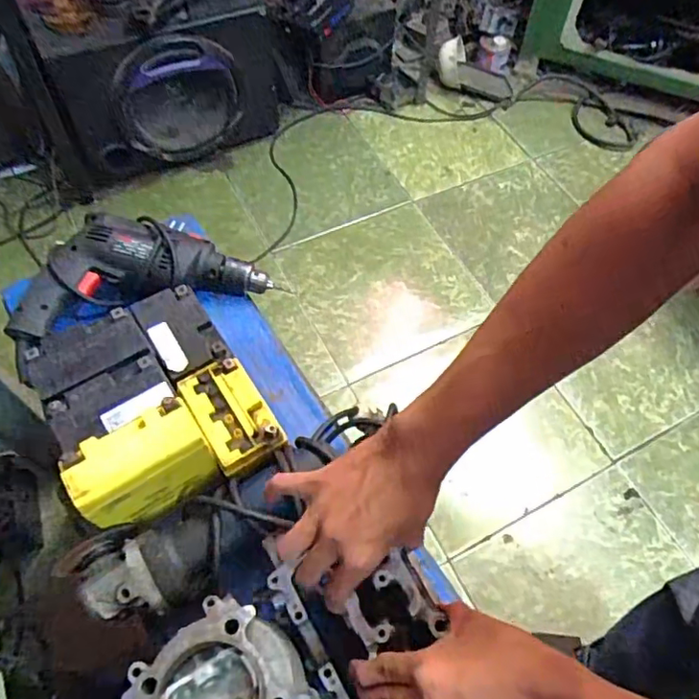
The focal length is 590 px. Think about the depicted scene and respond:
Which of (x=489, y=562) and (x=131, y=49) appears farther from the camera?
(x=131, y=49)

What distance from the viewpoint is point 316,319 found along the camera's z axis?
4.241 ft

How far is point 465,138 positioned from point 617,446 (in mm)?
904

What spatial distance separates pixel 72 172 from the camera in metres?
1.437

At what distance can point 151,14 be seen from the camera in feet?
3.852

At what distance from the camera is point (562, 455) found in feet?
3.812

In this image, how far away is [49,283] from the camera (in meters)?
0.666

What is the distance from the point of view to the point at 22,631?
966mm

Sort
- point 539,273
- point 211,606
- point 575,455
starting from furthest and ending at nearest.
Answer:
point 575,455, point 211,606, point 539,273

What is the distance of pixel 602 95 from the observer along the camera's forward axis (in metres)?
1.639

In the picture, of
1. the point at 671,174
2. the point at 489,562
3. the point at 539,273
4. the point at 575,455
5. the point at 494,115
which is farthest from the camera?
the point at 494,115

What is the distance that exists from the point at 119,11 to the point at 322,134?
548mm

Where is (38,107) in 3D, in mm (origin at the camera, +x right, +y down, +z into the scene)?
(-657, -513, 1267)

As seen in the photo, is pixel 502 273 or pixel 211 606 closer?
pixel 211 606

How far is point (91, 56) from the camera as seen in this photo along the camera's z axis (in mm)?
1207

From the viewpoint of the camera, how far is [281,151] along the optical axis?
1.518 meters

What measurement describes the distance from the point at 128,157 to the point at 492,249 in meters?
0.899

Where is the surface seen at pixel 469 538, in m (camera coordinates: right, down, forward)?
(0.220, 0.346, 1.074)

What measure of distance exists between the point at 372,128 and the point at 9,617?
135.4 cm

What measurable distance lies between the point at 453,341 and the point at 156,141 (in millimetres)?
858

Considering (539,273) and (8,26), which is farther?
(8,26)

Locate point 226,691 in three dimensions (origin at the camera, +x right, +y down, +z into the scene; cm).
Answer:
(-8.8, 24.7, 43.4)
